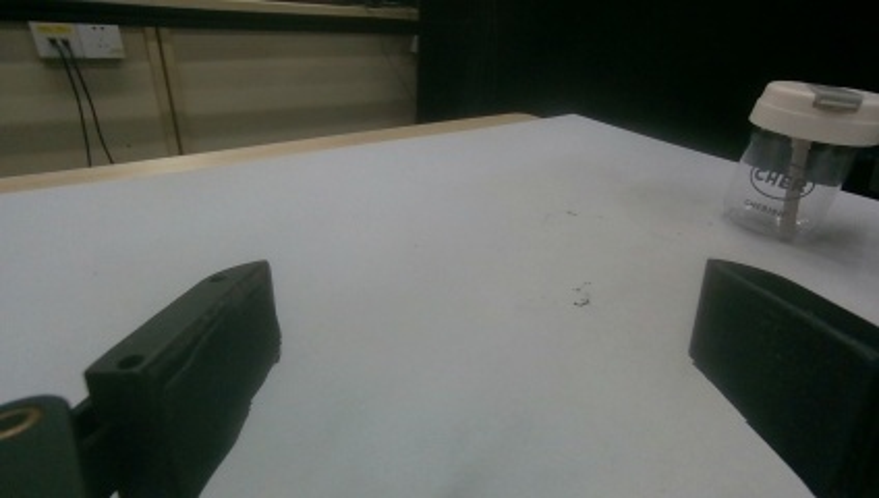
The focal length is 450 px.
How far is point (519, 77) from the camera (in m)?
1.198
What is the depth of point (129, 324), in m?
0.218
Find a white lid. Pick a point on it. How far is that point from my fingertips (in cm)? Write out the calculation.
Where the fingertips would meet: pixel (478, 279), depth ~ 11.4 cm
White lid: pixel (828, 115), depth ~ 32.4 cm
Ahead = object depth - fingertip depth = 32.4 - 11.4 = 21.0 cm
Right of the fingertips ~ 27.2 cm
Down from the fingertips ~ -10.5 cm
Distance = sqrt(ahead**2 + right**2 + down**2) = sqrt(21.0**2 + 27.2**2 + (-10.5)**2) = 35.9 cm
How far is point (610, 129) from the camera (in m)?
0.654
